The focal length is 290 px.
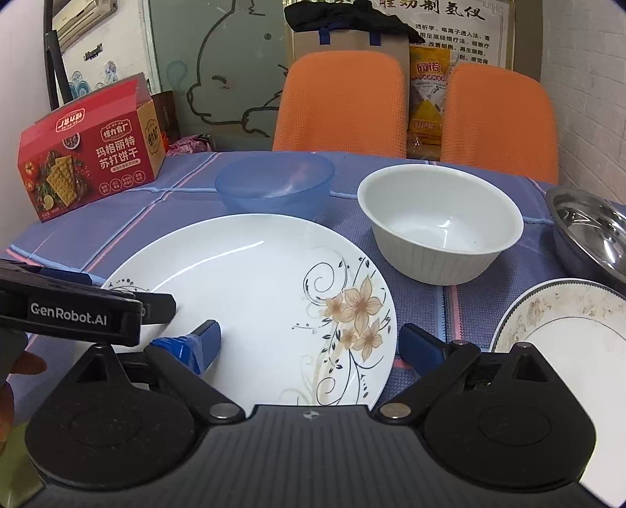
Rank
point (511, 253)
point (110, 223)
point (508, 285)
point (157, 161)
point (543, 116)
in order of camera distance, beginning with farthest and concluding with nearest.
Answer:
1. point (543, 116)
2. point (157, 161)
3. point (110, 223)
4. point (511, 253)
5. point (508, 285)

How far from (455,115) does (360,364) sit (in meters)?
0.727

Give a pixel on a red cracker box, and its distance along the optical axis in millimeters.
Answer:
(92, 156), 294 millimeters

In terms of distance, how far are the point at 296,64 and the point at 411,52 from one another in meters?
0.486

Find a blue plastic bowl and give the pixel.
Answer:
(274, 187)

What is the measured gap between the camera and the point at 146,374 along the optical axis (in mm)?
75

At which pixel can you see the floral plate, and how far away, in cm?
[250,305], 17.2 cm

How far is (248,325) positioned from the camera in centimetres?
16.2

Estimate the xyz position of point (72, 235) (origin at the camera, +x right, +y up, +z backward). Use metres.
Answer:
(-0.291, 0.023, -0.264)

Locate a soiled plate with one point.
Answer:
(563, 317)

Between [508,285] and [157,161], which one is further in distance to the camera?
[157,161]

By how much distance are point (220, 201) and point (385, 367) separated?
0.237m

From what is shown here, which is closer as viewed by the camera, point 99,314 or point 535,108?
point 99,314

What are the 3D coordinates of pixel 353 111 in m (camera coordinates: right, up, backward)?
(0.101, 0.363, -0.674)

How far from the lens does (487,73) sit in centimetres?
56.0

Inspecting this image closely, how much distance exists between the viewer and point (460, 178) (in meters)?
0.203

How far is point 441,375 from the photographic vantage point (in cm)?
6.9

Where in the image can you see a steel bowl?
[591,230]

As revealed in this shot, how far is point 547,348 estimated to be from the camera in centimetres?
12.0

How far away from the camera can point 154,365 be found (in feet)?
0.232

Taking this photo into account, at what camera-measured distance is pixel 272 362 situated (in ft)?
0.467
